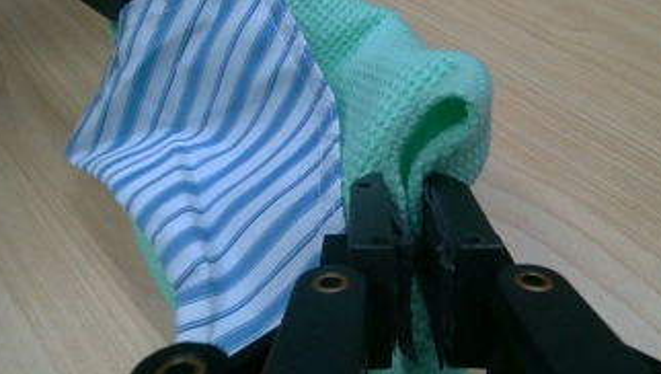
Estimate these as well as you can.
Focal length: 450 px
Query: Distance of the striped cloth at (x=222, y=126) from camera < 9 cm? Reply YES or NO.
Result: NO
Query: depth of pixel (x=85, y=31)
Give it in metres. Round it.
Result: Pixel (x=85, y=31) sits 0.25 m from the camera.
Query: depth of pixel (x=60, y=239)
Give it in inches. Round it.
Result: Pixel (x=60, y=239) has a depth from the camera of 7 in.
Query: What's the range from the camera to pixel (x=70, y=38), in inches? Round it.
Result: The camera sees pixel (x=70, y=38) at a depth of 10 in.
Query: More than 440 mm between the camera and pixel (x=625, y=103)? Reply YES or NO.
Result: NO
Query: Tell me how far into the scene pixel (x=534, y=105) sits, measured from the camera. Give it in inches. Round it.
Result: Relative to the camera, pixel (x=534, y=105) sits at a depth of 8 in.
